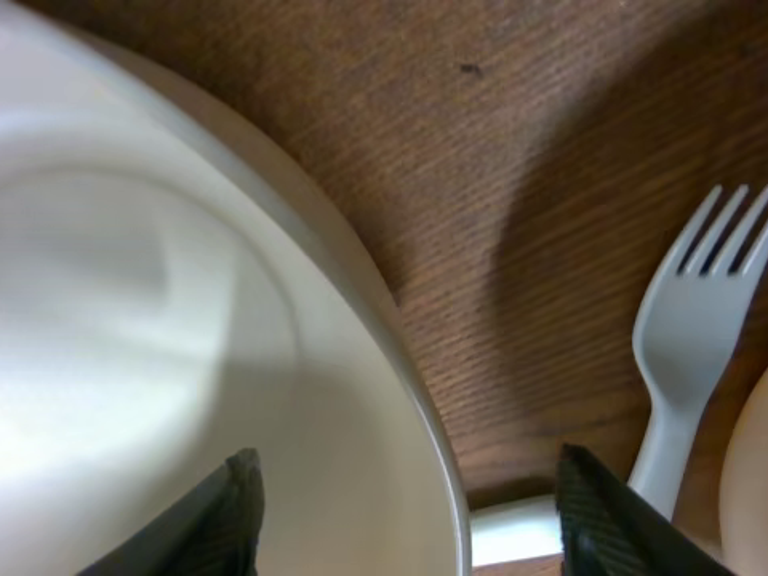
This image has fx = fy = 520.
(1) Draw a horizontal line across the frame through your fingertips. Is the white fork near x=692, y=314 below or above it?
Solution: above
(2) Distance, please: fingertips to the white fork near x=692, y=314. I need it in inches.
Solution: 3.3 inches
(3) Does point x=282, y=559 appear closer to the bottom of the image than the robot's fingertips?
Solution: yes
